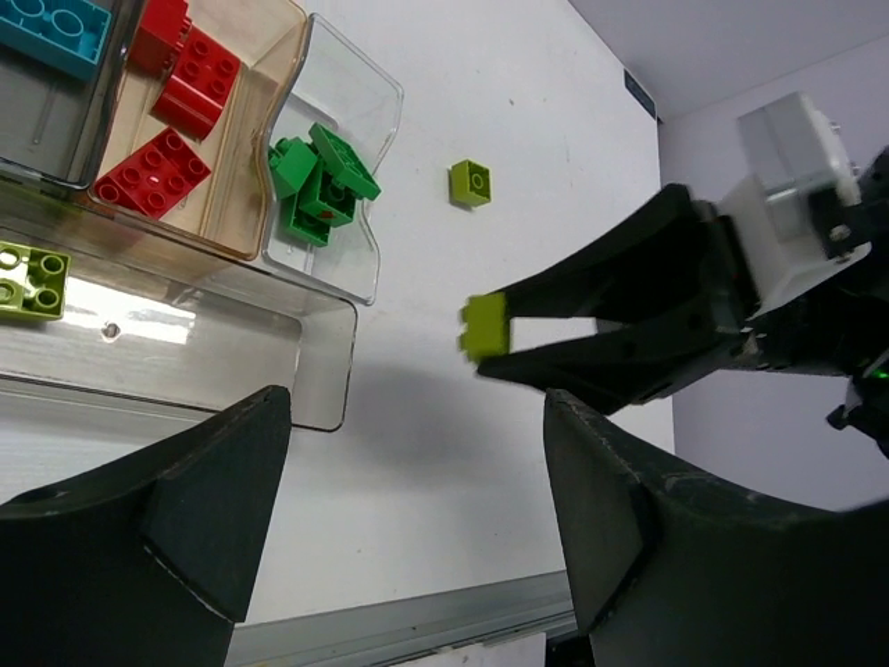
The width of the held lego is 24 millimeters.
The held lego is at a depth of 286 millimeters.
Measured from the camera, the closer of the tan container and the metal rail is the tan container.
